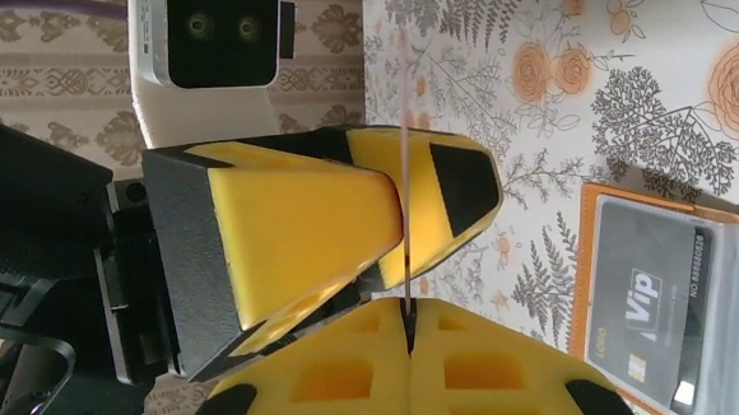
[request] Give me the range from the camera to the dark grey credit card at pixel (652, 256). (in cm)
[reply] 23 cm
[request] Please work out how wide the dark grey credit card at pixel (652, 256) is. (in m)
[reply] 0.05 m
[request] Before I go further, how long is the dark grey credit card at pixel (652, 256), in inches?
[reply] 3 in
